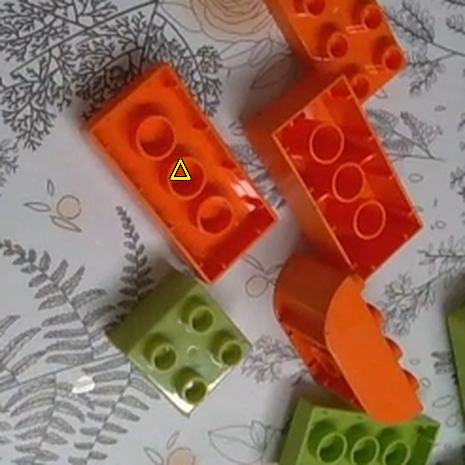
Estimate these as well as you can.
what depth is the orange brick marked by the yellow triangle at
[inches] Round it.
roughly 9 inches
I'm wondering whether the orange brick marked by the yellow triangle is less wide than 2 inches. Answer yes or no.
yes
